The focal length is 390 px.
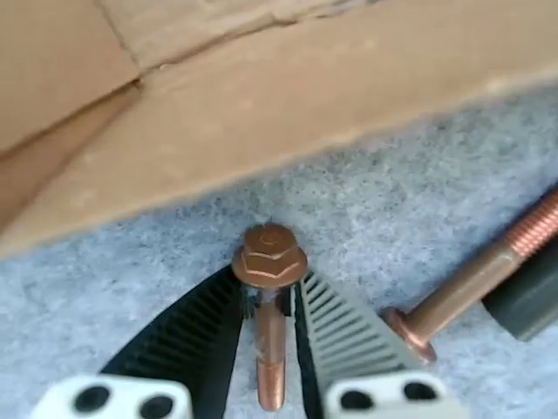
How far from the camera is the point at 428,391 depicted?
0.075m

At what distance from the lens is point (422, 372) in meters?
0.078

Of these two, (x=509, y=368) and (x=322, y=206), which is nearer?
(x=322, y=206)

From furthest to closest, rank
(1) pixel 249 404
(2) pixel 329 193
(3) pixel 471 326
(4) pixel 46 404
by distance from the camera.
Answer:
1. (1) pixel 249 404
2. (3) pixel 471 326
3. (2) pixel 329 193
4. (4) pixel 46 404

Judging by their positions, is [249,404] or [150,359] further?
[249,404]

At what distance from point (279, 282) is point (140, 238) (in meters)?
0.039

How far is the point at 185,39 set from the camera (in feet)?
0.254

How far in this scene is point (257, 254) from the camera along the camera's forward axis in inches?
3.85

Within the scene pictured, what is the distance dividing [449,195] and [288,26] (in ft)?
0.189

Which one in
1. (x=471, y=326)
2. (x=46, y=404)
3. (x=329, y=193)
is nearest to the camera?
(x=46, y=404)

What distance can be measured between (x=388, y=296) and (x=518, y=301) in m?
0.035

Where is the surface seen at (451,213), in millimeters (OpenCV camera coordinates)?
(45, 1, 103)

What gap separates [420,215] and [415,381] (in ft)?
0.142

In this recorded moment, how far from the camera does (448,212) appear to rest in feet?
0.339

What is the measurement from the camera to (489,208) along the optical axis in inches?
4.04

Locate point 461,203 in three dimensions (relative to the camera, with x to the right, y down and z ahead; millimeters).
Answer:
(47, -1, 102)

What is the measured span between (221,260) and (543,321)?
9.0cm

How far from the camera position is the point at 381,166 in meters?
0.096

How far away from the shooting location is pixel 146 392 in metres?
0.073

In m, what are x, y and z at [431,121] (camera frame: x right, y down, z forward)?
(0.035, -0.020, 0.090)

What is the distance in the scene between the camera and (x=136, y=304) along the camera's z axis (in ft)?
0.384

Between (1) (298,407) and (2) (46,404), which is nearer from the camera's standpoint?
(2) (46,404)

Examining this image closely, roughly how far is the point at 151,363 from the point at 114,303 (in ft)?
0.133
